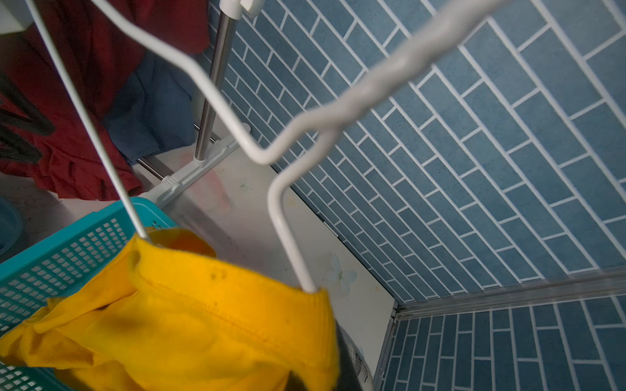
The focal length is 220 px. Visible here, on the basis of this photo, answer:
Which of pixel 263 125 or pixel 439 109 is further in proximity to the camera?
pixel 263 125

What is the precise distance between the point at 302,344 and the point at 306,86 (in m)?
0.532

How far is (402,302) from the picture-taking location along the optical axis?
745 mm

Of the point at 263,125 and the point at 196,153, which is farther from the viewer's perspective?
the point at 263,125

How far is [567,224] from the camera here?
1.313ft

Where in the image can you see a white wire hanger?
(342, 111)

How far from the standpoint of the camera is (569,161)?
35.8 centimetres

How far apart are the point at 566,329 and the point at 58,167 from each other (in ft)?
3.205

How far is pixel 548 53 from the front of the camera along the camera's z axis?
312 millimetres

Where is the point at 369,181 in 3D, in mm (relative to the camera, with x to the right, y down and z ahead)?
(136, -51, 565)

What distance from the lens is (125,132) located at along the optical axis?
1.493ft

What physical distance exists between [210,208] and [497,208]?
0.630 metres

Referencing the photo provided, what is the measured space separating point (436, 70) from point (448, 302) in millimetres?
550

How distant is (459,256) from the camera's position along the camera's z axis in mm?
545

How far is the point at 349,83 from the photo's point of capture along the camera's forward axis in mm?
466

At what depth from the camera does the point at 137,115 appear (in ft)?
1.576

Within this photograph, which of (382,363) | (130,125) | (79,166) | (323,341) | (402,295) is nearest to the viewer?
(323,341)

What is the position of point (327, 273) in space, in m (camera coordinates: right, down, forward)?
(0.033, 0.193, 0.647)
